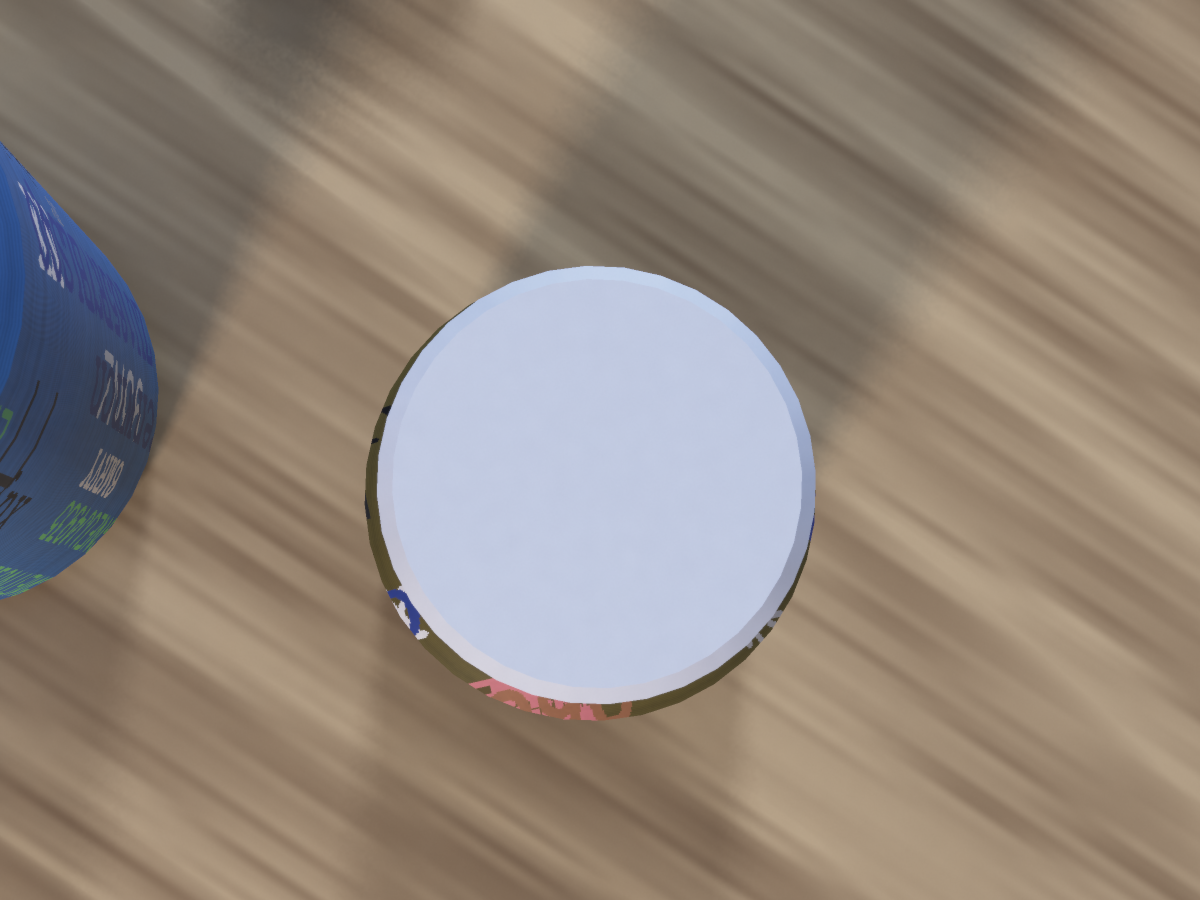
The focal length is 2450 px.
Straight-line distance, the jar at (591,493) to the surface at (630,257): 0.114 m.
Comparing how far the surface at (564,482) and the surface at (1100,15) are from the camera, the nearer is the surface at (564,482).
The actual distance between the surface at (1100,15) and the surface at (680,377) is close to 0.151 m.
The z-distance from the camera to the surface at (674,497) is 0.307 m.
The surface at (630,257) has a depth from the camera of 0.414 m.
